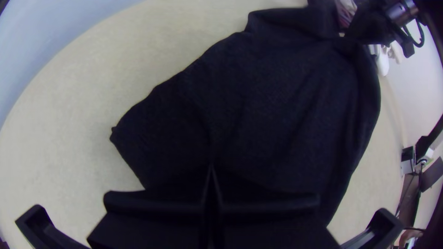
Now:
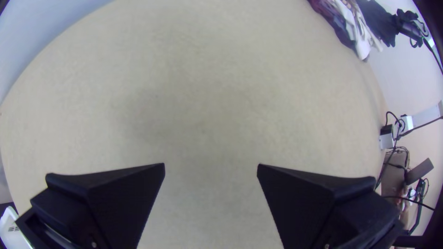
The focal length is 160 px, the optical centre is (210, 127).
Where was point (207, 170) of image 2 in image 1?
out of view
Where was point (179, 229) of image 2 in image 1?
out of view
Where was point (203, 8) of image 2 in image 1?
[180, 33]
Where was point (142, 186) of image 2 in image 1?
on the gripper
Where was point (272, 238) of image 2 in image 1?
out of view
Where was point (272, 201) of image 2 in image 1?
on the gripper
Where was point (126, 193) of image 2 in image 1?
on the gripper
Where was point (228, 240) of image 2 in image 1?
out of view
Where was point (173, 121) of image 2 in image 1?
out of view
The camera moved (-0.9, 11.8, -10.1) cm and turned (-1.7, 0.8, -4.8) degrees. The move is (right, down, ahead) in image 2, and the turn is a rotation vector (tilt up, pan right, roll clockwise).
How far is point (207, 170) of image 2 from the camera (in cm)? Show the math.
Same point in image 1: out of view, so can't triangulate
Depth by eye ~ 18.1 cm
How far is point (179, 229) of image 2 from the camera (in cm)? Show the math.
Same point in image 1: out of view, so can't triangulate
Depth by eye ~ 16.0 cm
